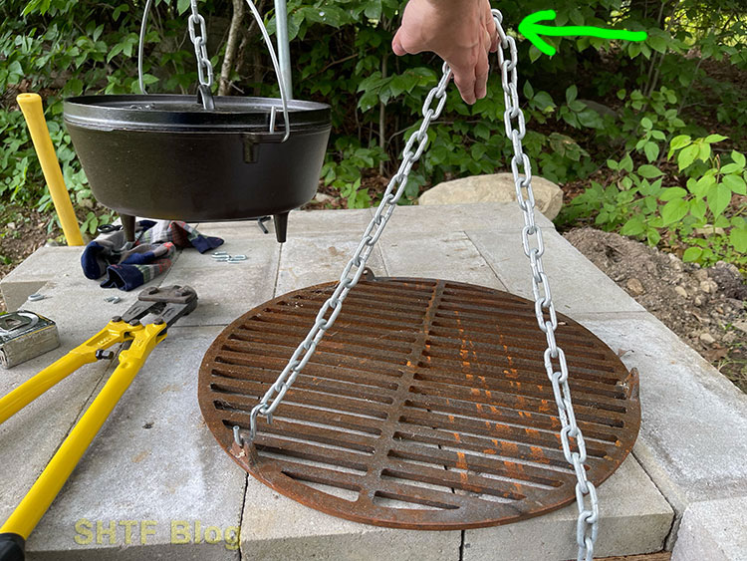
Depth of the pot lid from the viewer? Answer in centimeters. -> 82.7 centimeters.
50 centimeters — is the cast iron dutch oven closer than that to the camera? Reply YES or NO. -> NO.
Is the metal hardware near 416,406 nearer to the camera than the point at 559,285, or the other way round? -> The metal hardware near 416,406.
